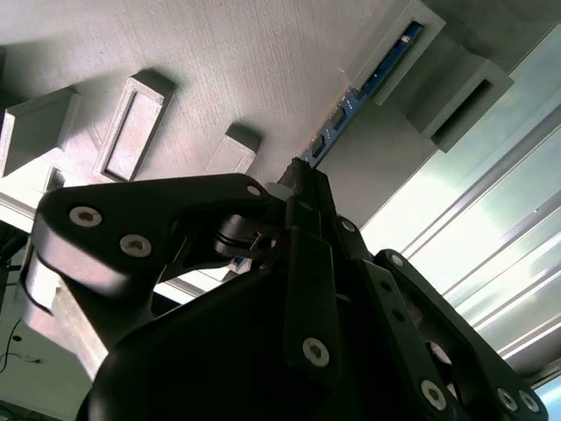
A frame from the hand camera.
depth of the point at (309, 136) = 16.9 cm
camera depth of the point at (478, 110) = 13.5 cm
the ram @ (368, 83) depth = 13.3 cm
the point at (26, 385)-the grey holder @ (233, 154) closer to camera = the grey holder @ (233, 154)
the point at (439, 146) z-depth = 14.4 cm
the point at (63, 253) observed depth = 7.0 cm
